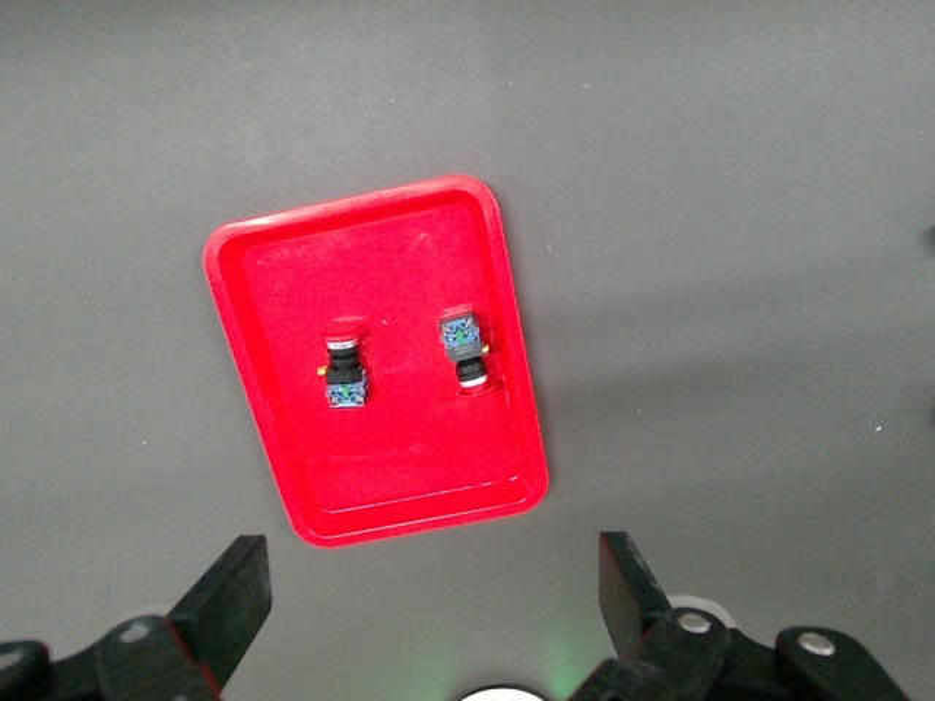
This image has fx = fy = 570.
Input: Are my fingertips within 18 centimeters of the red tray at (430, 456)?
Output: No
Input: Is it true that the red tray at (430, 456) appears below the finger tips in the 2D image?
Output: No
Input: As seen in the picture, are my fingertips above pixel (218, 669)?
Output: Yes
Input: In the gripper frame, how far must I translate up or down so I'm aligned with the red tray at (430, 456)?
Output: 7.7 centimeters down
